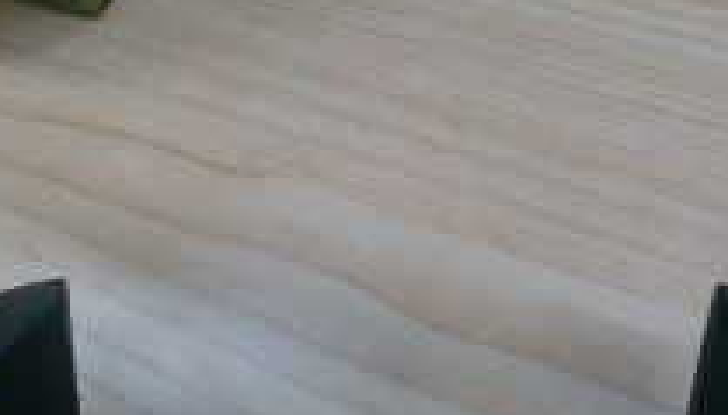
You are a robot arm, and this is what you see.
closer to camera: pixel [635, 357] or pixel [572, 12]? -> Pixel [635, 357] is in front.
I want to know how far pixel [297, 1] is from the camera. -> Roughly 17.5 cm.
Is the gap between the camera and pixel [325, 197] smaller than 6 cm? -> no
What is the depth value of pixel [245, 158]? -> Approximately 14.5 cm.
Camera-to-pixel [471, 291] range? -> Its depth is about 13.0 cm.
